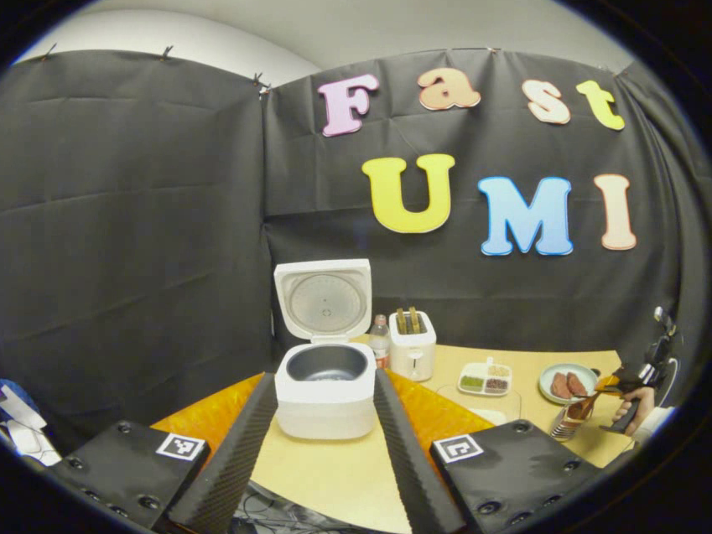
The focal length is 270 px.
* **depth reading for the point at (168, 268):** 83 centimetres
* **the rice cooker at (326, 390) to the point at (435, 184) straight line:** 87 centimetres
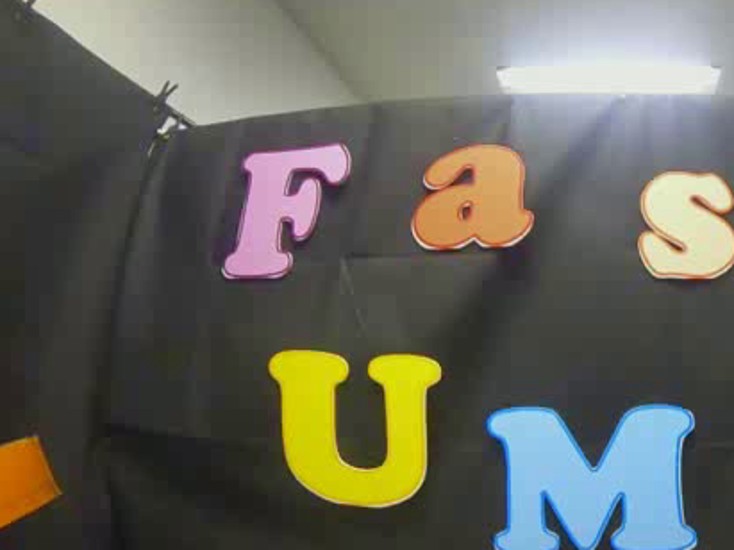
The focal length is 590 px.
* **depth reading for the point at (315, 8):** 282 centimetres
* **the point at (315, 8) to the point at (713, 304) straight line:** 275 centimetres
